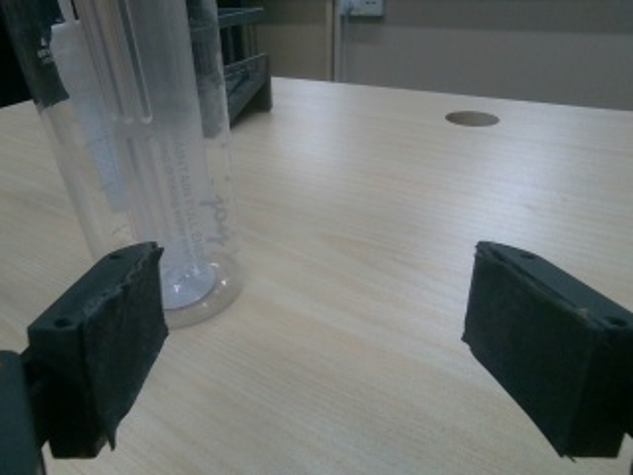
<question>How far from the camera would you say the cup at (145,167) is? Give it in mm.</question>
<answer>roughly 160 mm</answer>
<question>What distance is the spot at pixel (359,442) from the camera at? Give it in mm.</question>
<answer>roughly 154 mm</answer>
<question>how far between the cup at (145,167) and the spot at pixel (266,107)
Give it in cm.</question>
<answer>roughly 33.5 cm</answer>
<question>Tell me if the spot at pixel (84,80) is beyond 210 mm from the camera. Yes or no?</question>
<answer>no</answer>
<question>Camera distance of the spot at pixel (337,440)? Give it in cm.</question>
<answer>roughly 15.4 cm</answer>
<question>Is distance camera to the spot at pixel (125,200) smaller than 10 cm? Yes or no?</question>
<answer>no</answer>
